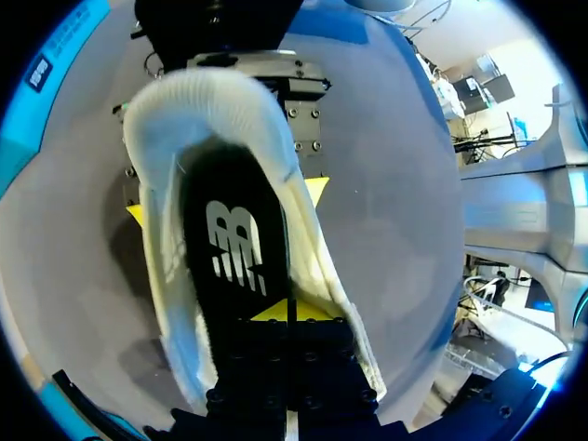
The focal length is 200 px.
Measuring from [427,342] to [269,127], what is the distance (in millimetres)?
387

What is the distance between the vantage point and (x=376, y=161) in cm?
18.8

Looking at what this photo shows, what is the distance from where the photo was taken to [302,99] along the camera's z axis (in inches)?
3.90

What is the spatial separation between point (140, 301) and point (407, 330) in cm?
31.9

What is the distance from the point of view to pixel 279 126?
0.232ft

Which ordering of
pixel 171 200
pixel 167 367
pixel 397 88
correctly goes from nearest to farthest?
pixel 171 200, pixel 167 367, pixel 397 88

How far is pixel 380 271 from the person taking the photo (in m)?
0.190

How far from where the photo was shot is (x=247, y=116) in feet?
0.216

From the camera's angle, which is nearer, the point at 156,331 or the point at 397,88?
the point at 156,331

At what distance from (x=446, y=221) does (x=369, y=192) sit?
0.164 meters

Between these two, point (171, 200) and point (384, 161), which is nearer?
point (171, 200)

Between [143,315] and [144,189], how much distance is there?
127 millimetres

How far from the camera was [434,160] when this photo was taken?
22.3 centimetres

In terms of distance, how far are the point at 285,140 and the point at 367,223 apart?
0.139m

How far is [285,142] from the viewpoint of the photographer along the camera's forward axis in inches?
2.90

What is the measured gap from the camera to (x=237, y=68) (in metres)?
0.075

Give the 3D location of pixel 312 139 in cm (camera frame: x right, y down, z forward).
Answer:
(1.0, -4.6, 10.5)

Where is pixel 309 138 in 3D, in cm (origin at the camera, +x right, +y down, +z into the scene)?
(0.9, -4.7, 10.4)

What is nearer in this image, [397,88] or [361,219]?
[361,219]

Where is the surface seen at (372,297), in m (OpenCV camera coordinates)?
(0.085, 0.082, 0.188)

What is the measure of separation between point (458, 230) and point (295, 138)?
31.8cm

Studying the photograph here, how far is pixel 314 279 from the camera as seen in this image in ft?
0.332

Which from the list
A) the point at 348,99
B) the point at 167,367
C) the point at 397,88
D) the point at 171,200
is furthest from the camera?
the point at 397,88
